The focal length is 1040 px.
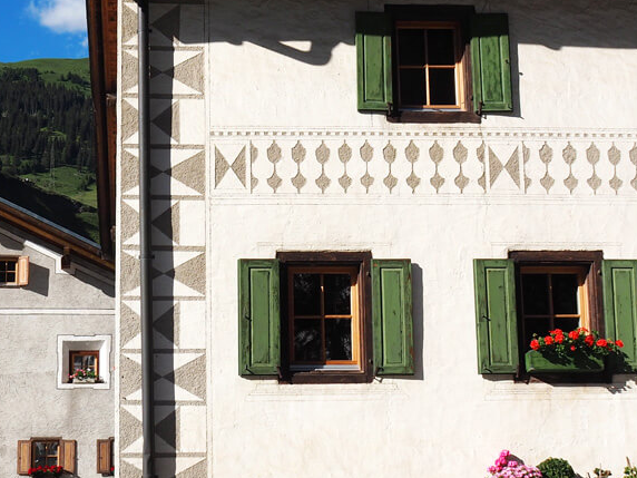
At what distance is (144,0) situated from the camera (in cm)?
947

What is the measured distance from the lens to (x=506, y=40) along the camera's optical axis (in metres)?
10.1

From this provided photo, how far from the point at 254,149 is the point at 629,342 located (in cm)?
382

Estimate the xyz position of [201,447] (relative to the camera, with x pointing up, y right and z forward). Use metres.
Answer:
(-1.83, -1.03, 9.11)

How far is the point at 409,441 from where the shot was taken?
9.40 m

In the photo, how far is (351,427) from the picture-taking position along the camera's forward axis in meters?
9.35

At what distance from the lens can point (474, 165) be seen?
10.0 m

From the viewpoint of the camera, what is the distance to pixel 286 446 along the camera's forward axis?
30.3 ft

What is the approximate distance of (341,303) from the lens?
32.0 feet

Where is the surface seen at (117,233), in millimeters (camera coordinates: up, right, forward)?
(51, -1806, 9270)

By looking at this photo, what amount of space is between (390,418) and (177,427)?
1.90 m

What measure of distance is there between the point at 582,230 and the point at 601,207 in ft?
0.94

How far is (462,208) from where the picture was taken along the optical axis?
32.5ft

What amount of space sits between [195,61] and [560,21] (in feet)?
11.6

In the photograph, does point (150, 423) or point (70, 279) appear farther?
point (70, 279)

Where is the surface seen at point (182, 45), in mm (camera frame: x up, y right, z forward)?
(1809, -1273, 9705)

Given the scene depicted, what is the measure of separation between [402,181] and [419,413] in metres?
2.14

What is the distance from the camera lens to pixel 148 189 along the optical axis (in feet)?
30.6

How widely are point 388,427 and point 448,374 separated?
28.7 inches

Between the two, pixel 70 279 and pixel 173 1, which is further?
pixel 70 279
